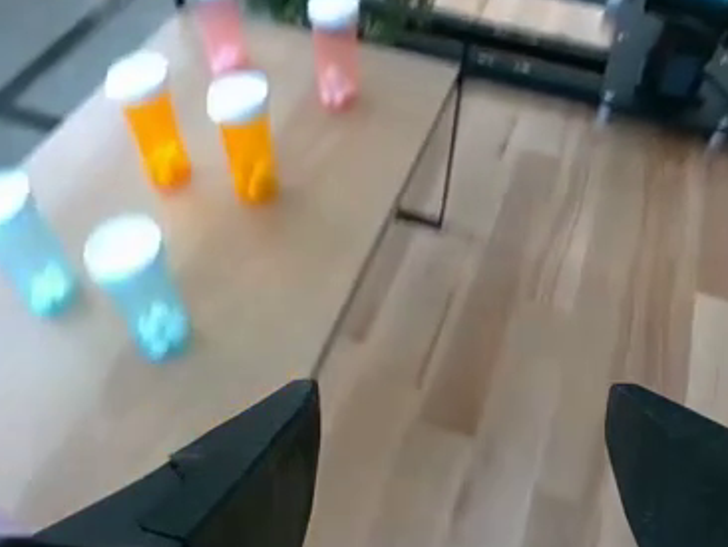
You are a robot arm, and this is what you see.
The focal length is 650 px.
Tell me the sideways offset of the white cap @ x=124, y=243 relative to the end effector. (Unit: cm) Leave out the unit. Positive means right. -11.8
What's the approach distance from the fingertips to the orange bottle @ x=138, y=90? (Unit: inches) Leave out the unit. 8.4
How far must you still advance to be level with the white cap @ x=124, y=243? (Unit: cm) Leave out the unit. 13.1
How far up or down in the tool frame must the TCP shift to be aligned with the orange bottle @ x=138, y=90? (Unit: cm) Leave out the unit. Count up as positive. 4.6
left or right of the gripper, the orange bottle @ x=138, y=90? left
